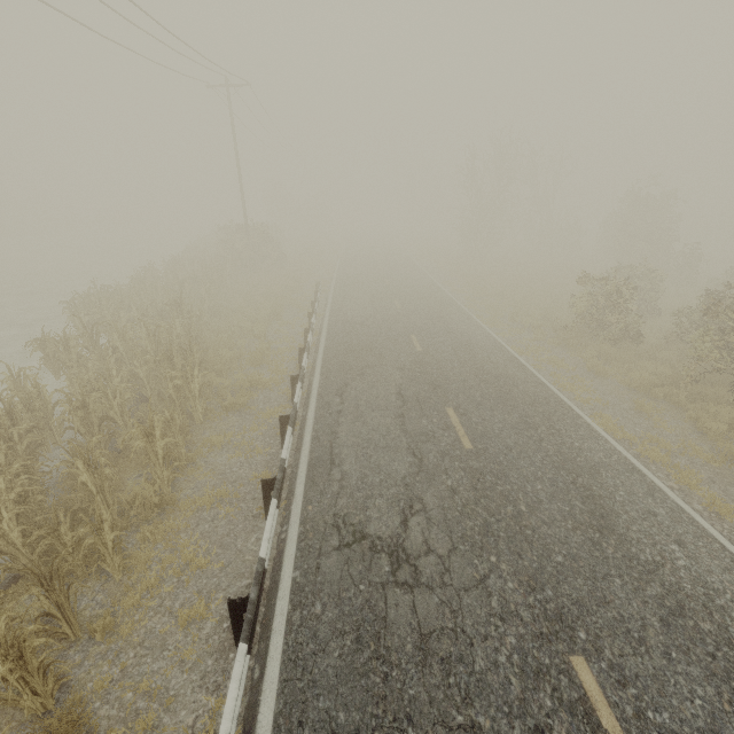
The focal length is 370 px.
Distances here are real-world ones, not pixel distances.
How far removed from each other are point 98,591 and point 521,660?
5821 millimetres

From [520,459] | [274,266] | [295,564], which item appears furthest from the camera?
[274,266]

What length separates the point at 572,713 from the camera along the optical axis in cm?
394

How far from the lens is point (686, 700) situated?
4078 mm

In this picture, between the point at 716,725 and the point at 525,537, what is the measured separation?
2.59 metres

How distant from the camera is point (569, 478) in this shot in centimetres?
738

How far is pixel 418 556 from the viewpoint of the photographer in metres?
5.66

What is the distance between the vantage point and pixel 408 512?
21.2ft

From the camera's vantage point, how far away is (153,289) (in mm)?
16969

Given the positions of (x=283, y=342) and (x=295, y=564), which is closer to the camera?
(x=295, y=564)

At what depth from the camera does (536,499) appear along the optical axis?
681cm

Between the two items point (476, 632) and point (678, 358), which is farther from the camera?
point (678, 358)

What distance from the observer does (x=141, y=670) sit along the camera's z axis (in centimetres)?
444

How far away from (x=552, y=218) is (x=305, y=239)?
30.7 meters

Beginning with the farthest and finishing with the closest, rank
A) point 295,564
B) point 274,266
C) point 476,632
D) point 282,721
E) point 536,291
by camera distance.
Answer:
1. point 274,266
2. point 536,291
3. point 295,564
4. point 476,632
5. point 282,721

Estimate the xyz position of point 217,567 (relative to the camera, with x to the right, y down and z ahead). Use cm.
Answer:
(-232, 310, 569)

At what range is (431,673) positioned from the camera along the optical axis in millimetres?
4262

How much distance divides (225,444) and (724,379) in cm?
1537

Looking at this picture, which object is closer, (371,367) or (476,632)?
(476,632)

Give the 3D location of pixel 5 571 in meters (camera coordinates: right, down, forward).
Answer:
(-5.17, 2.92, 5.24)

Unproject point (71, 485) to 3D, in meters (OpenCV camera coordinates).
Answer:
(-5.64, 2.27, 7.01)

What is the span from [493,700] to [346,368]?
9023 millimetres

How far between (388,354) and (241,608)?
961cm
